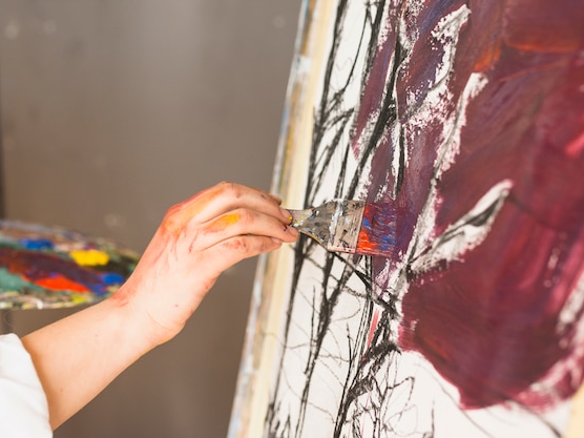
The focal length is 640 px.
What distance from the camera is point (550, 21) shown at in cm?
39

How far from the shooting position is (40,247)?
4.12ft

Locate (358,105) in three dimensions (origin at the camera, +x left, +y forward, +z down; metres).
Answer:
(-0.07, 0.71, -0.13)

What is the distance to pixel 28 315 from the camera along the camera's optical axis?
2.01 metres

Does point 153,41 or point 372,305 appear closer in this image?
point 372,305

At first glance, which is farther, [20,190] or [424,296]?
[20,190]

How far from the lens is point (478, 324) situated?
1.39 ft

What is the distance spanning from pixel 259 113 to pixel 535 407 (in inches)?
53.3

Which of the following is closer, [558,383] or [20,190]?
[558,383]

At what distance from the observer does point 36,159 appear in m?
2.01

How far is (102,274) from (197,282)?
0.52 metres

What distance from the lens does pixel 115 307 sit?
78 centimetres

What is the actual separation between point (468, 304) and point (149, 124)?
1.50 metres

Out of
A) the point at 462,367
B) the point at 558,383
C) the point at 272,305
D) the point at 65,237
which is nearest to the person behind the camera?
the point at 558,383

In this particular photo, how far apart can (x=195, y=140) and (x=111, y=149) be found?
0.97 feet

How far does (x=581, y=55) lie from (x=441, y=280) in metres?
0.19

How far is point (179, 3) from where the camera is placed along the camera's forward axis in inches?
66.3

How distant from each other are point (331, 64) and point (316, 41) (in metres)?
0.08

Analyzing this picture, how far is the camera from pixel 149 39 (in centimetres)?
175

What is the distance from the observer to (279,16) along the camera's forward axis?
157 cm

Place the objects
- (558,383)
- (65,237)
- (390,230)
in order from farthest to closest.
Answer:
1. (65,237)
2. (390,230)
3. (558,383)

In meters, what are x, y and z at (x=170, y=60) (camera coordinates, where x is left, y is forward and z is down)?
(0.33, 1.73, -0.43)

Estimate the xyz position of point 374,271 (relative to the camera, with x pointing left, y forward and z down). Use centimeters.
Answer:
(-8, 60, 5)
